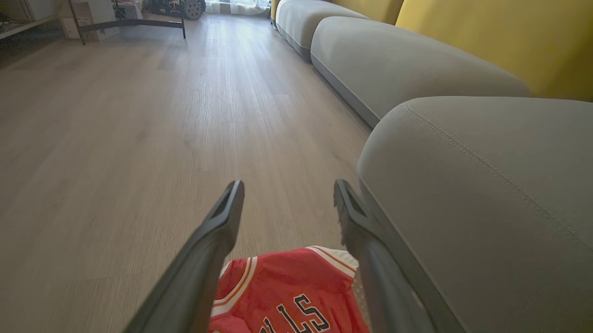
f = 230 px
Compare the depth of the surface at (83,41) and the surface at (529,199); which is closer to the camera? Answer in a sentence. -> It looks like the surface at (529,199) is nearer.
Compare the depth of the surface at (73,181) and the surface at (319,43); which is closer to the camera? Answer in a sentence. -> It looks like the surface at (73,181) is nearer.
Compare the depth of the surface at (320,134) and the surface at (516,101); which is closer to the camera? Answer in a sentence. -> It looks like the surface at (516,101) is nearer.
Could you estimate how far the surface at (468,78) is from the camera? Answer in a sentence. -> Its depth is about 72.5 cm.
